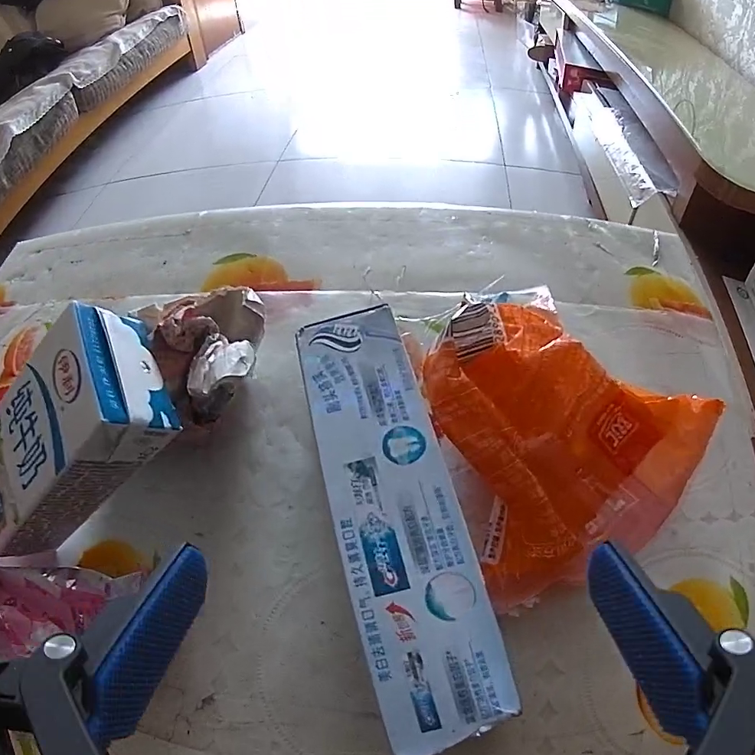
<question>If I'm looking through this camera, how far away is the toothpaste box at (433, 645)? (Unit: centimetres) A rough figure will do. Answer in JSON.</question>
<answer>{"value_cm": 11}</answer>
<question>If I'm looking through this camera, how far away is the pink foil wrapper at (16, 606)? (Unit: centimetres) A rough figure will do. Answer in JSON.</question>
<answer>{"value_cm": 13}</answer>
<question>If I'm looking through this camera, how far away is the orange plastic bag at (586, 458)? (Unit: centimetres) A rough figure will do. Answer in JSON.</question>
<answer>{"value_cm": 16}</answer>
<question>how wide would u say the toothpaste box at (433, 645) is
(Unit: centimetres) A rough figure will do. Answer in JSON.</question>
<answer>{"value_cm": 4}</answer>
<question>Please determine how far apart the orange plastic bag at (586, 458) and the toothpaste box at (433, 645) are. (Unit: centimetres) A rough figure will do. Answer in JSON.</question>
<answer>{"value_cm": 8}</answer>
